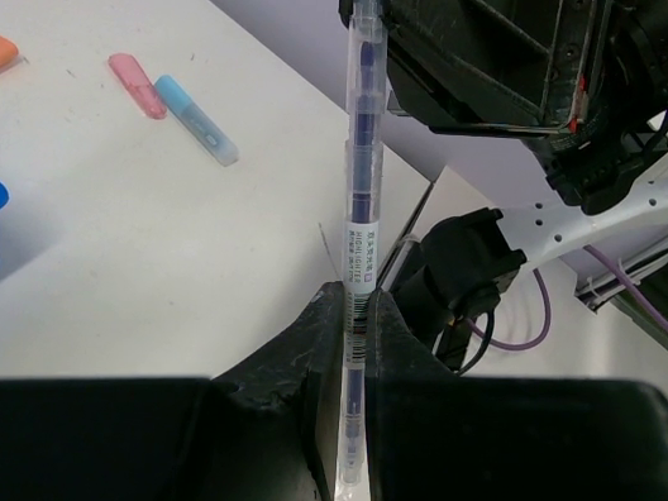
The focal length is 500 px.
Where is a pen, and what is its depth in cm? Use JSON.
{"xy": [176, 98], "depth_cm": 52.2}
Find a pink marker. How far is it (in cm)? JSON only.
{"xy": [122, 63], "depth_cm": 51.8}
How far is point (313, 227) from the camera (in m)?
0.544
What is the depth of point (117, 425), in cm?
3.3
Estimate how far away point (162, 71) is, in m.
0.556
